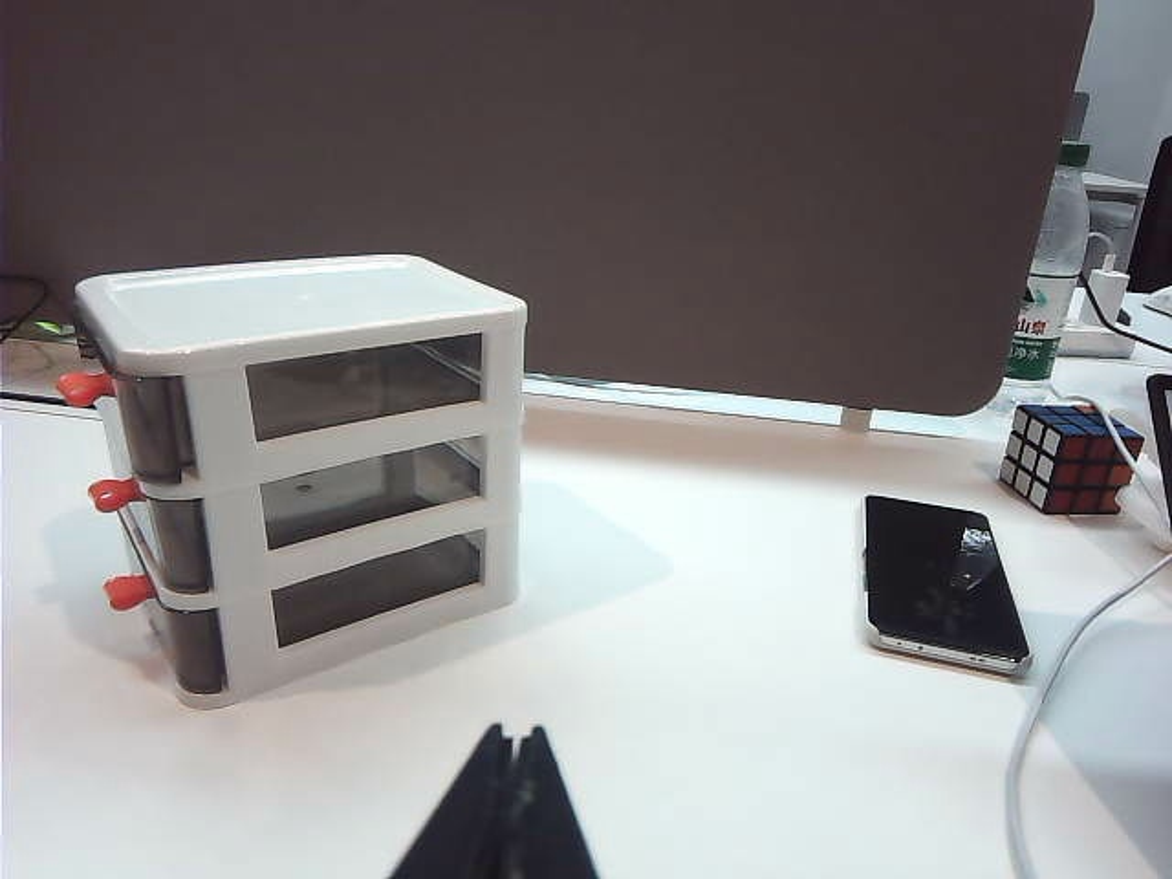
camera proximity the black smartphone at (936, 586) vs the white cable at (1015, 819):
The white cable.
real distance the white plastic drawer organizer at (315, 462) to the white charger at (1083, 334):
33 in.
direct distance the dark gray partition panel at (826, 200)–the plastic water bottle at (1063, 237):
9 in.
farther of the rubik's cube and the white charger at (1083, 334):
The white charger.
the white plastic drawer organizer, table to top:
6 in.
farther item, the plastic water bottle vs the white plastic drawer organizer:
The plastic water bottle.
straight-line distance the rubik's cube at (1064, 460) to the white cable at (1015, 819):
12 in.
